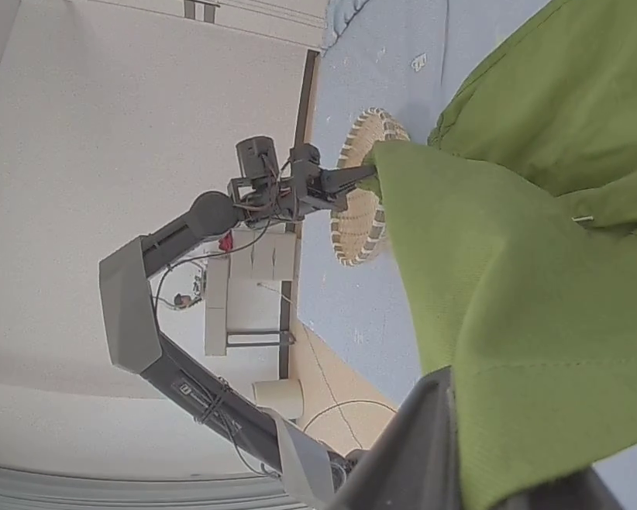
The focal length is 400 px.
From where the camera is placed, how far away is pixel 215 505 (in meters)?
3.59

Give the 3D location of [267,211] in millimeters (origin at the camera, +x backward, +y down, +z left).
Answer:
(-575, -59, 71)

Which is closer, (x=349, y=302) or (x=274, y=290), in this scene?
(x=349, y=302)

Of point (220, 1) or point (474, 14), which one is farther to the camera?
point (220, 1)

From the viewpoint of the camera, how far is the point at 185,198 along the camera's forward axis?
134.64 inches

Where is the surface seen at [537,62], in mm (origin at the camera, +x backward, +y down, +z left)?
(-355, -207, -229)

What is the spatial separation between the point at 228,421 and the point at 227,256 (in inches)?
124.51

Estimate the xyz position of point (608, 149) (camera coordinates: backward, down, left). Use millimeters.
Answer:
(-269, -83, -240)

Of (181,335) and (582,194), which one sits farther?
(181,335)

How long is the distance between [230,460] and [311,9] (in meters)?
3.85

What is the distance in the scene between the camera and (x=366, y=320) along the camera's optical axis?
0.84m

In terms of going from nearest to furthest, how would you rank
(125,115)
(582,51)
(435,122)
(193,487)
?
(582,51) < (435,122) < (125,115) < (193,487)

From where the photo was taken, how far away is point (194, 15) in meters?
2.21

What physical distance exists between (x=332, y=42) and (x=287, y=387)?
2956mm

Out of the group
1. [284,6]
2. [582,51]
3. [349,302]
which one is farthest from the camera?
[284,6]

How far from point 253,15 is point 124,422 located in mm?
3467

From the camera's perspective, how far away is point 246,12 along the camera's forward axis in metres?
2.13

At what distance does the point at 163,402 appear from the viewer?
367.6 centimetres

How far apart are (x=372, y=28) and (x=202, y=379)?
2.844 feet

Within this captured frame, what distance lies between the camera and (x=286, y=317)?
3901 mm

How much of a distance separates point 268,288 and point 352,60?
292.3 cm

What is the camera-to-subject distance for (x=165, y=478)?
3.75 m

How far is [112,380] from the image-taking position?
3567 mm
